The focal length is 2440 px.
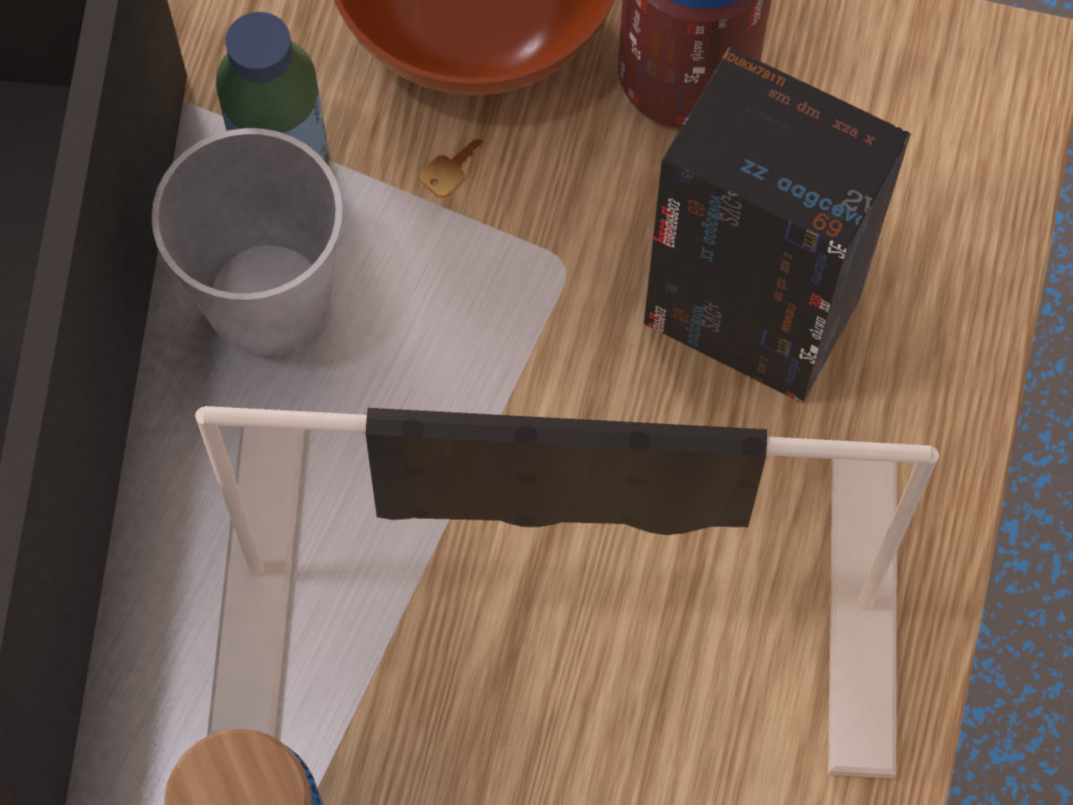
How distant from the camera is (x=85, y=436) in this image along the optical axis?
108.7cm

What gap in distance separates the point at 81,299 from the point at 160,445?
0.462 ft

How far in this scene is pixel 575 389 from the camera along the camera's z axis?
3.909 feet

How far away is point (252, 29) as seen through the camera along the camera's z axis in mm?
1127

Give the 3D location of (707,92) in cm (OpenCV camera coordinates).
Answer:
(7.4, -13.3, 105.2)

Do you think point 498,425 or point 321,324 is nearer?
point 498,425

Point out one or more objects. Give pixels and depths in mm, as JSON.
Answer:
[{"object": "cup", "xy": [252, 236], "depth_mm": 1206}, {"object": "bottle", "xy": [270, 82], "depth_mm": 1135}]

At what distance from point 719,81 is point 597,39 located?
22.0 centimetres

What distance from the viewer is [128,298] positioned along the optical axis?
1.155 metres

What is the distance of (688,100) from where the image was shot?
1.210 m

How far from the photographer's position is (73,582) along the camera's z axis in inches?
42.92

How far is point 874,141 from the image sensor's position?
1.044 metres

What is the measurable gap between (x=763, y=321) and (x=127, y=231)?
29.9cm

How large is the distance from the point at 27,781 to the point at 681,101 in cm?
45.8

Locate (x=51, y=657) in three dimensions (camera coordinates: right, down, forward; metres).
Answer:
(-0.210, 0.111, 1.058)

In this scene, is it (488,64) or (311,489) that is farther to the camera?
(488,64)

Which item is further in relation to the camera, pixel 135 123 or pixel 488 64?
pixel 488 64

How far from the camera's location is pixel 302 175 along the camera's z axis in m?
1.150
